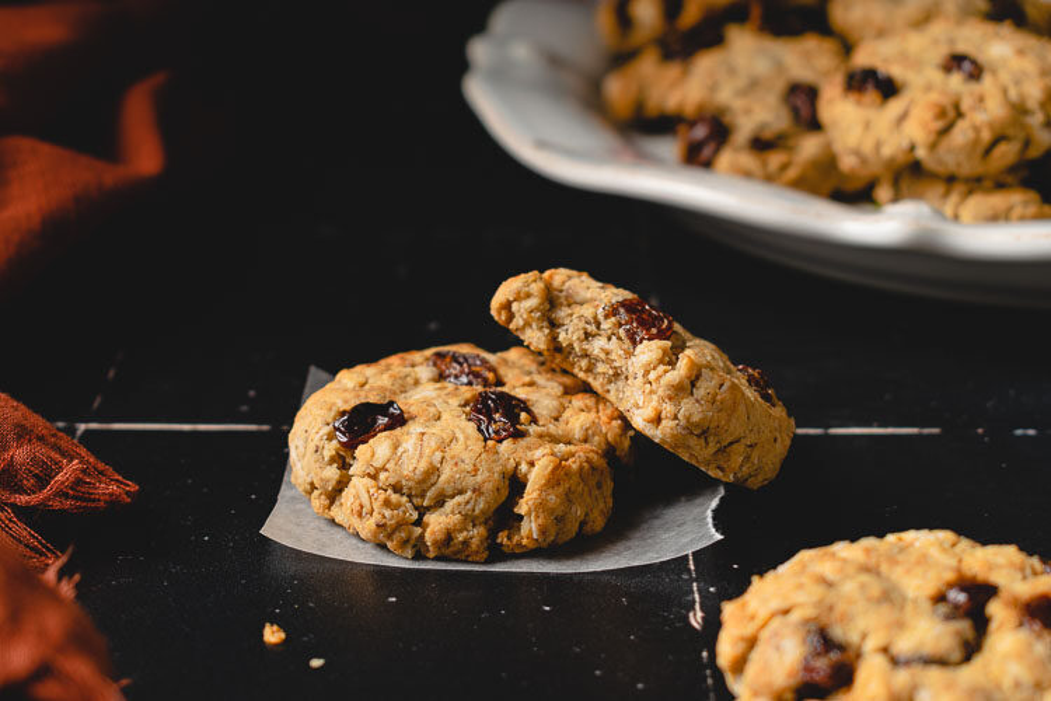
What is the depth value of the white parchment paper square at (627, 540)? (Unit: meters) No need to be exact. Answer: Looks like 0.33 meters.
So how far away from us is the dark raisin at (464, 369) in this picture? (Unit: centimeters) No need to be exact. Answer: It's about 35 centimeters away.
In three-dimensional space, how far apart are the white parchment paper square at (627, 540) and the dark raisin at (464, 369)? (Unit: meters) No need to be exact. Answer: Straight line: 0.05 meters.
